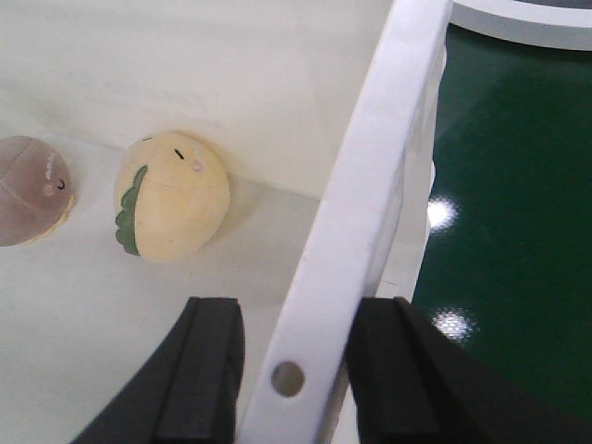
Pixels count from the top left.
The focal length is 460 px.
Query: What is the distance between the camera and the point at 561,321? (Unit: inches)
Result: 13 inches
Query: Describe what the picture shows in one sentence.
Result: A gripper with black fingers is at the rounded edge of a white panel, with a yellow and a pinkish-brown round object on a white surface to the left and a dark green surface to the right.
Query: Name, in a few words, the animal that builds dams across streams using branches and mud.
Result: The beaver
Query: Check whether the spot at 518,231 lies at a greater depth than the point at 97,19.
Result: yes
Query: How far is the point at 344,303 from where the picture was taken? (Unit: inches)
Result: 4 inches
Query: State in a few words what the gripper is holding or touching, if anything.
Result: The edge of a white panel
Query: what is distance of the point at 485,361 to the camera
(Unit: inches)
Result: 13 inches
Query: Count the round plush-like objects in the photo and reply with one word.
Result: Two
